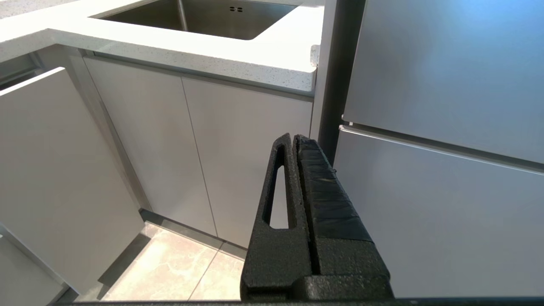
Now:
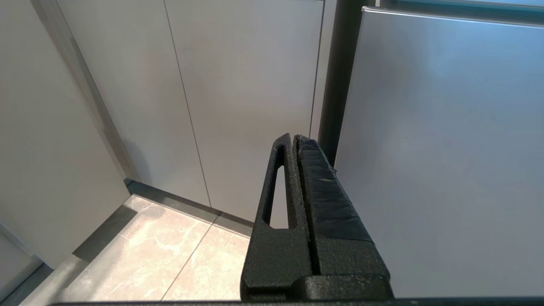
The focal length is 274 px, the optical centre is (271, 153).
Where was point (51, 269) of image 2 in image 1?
[76, 294]
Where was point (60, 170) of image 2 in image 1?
[89, 212]
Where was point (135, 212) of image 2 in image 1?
[148, 239]
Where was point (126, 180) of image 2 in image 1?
[140, 209]
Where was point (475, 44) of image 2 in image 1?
[418, 159]
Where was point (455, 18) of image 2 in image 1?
[403, 142]
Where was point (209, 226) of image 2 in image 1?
[215, 252]
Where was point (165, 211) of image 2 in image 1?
[176, 237]
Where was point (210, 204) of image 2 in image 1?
[216, 233]
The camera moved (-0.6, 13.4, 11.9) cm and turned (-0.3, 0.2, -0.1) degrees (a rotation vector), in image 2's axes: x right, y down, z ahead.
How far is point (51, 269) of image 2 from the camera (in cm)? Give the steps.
In image 1: (76, 294)
Lens distortion: small
With the camera's turn undone = (76, 294) rotated by (0.3, -0.2, 0.1) degrees = (75, 292)
Parallax in x = 75 - 51 = 24 px
Pixels from centre = 75 - 271 = -196 px
Depth = (focal length × move right - pixels from centre × move ahead) / parallax = (274 × (-0.6) - (-196) × 11.9) / 24 = (-164.4 - (-2332.4)) / 24 = 2168 / 24 = 90.3 cm
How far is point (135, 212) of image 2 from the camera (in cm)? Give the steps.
In image 1: (148, 239)
Lens distortion: small
With the camera's turn undone = (148, 239) rotated by (0.3, -0.2, 0.1) degrees = (147, 237)
Parallax in y = 237 - 212 = 25 px
Pixels from centre = 237 - 153 = 84 px
Depth = (focal length × move down - pixels from centre × move ahead) / parallax = (274 × 13.4 - 84 × 11.9) / 25 = (3671.6 - 999.6) / 25 = 2672 / 25 = 106.9 cm
